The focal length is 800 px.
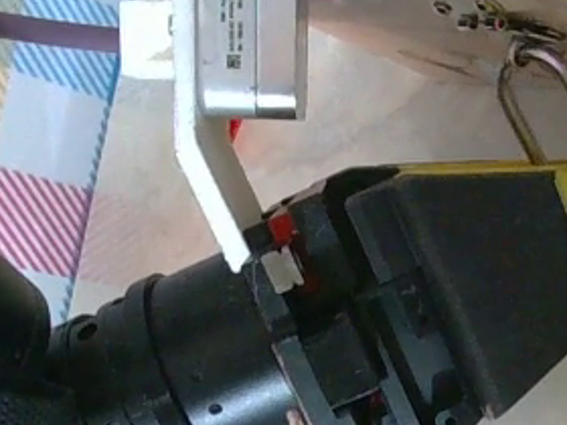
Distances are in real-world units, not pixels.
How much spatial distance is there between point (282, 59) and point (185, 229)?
1.121ft

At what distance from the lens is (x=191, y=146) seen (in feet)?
0.606

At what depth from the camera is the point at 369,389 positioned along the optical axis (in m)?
0.168

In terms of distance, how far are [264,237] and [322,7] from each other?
0.318ft

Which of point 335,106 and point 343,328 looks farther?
point 335,106

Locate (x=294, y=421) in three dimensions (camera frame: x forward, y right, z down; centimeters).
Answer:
(18.7, 0.3, 5.0)

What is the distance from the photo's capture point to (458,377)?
0.174 m

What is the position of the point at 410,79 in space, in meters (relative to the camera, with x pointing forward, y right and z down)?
(0.341, 0.054, -0.055)

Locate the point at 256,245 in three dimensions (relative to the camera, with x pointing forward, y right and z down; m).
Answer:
(0.180, -0.006, 0.008)

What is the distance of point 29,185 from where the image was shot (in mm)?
772

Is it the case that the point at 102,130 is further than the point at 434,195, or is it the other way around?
the point at 102,130

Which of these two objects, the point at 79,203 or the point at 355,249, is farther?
the point at 79,203

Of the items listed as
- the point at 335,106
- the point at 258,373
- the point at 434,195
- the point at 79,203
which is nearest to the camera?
the point at 434,195

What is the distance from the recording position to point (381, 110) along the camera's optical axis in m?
0.355

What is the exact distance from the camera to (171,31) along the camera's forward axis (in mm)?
198

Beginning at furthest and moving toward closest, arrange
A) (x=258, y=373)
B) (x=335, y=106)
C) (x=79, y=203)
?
(x=79, y=203) > (x=335, y=106) > (x=258, y=373)

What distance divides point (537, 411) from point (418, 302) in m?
0.092

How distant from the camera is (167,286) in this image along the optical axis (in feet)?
0.671

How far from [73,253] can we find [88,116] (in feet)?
0.434

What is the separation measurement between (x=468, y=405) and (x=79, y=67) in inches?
26.93

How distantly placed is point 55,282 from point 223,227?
2.087ft

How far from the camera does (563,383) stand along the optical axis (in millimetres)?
231

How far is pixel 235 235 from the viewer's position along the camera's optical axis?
181mm
